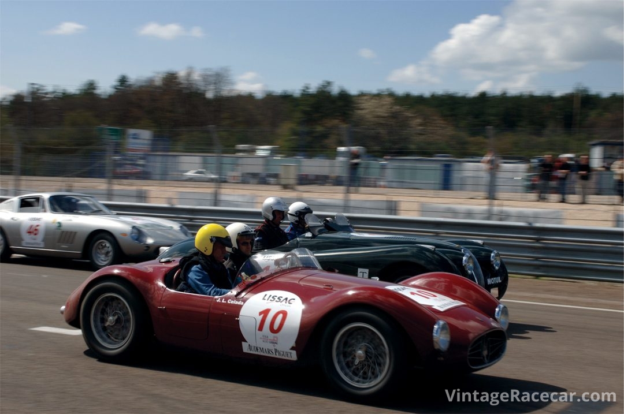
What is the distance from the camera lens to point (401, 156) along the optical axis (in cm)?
1253

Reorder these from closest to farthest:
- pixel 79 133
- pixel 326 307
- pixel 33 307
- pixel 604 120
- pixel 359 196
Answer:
pixel 326 307 < pixel 33 307 < pixel 359 196 < pixel 79 133 < pixel 604 120

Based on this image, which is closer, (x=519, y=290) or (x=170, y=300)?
(x=170, y=300)

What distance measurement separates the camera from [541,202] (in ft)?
41.1

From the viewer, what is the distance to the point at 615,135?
13.2 m

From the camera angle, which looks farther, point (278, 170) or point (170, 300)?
point (278, 170)

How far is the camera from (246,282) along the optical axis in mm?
4918

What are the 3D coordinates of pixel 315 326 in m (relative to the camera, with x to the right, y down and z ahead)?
(0.02, 0.81, 4.42)

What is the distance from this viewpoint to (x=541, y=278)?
11320 millimetres

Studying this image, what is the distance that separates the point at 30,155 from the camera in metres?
16.3

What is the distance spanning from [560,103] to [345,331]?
31.7m

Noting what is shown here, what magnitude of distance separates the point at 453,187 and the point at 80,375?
343 inches

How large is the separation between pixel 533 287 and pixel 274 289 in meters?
6.93

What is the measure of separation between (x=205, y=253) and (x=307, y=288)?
38.9 inches

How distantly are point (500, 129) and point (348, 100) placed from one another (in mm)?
26113

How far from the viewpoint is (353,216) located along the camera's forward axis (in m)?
12.5

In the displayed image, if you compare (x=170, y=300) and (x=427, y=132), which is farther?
(x=427, y=132)

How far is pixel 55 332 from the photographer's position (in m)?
6.49

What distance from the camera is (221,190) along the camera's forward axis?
14.0 meters

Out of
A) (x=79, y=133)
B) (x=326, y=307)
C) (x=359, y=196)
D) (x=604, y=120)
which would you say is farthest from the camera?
(x=604, y=120)

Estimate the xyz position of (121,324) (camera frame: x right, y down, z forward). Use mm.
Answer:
(-1565, 961, 5363)

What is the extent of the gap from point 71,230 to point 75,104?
30.4 metres

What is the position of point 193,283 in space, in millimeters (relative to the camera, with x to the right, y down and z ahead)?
(-925, 599, 5102)
